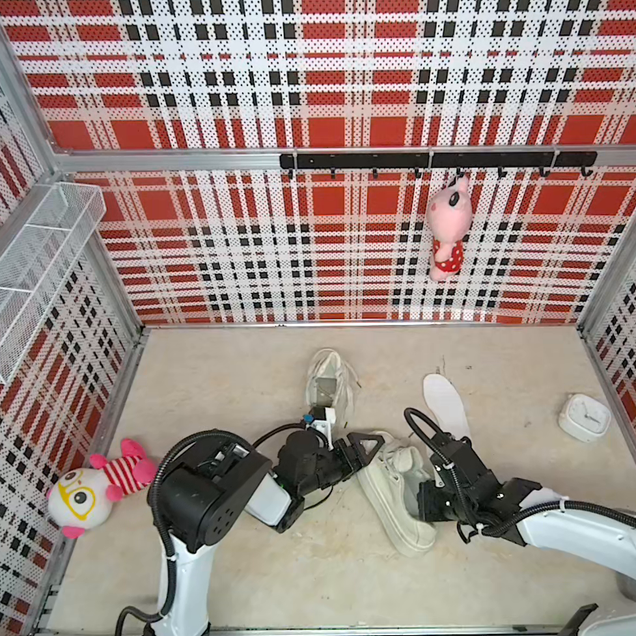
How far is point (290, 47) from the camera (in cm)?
78.5
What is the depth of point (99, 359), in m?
1.121
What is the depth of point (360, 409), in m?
1.086
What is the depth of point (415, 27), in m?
0.762
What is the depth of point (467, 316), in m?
1.268
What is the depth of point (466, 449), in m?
0.692
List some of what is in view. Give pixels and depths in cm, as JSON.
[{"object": "white wire mesh basket", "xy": [10, 300], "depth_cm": 75.3}, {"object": "black hook rail", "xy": [375, 161], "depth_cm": 89.6}, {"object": "pink hanging plush toy", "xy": [450, 209], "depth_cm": 91.7}]
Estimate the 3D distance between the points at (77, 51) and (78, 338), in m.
0.535
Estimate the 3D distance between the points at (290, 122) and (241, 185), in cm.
16.7
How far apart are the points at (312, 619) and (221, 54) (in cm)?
95.2
